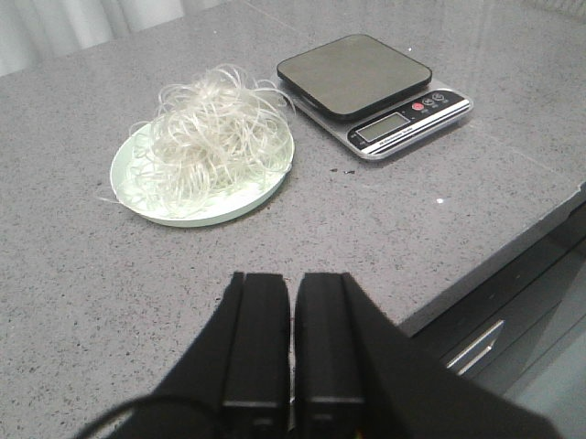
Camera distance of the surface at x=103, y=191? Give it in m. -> Depth: 0.454 meters.
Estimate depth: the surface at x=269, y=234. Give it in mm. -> Looks like 393 millimeters.
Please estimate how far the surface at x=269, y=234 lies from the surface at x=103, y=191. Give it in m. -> They're about 0.185 meters apart.
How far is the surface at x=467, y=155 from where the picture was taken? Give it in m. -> The camera is 0.446 meters from the surface at x=467, y=155.
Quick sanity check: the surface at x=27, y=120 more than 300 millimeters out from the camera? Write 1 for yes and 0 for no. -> 1
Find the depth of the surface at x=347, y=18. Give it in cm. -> 70.2 centimeters.
